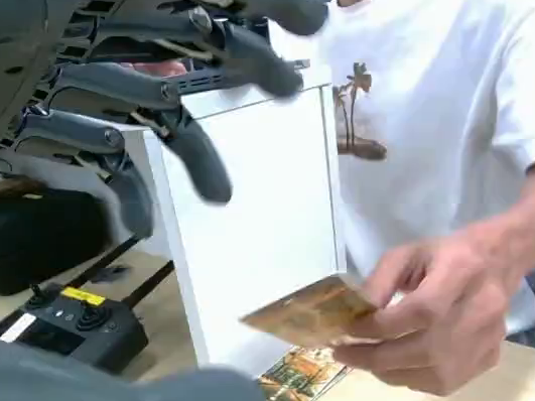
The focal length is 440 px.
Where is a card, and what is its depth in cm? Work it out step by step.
Pixel: (304, 374)
Edges: (283, 356), (318, 396)
Size in pixels = √((318 - 283)² + (396 - 356)²) = 53 px
True size ≈ 4.6 cm
Distance from the camera = focal length · true size / size in pixels = 440 · 4.6 / 53 = 38.2 cm
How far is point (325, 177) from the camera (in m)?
0.392
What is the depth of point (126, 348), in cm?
39.9
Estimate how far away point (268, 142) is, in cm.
33.6
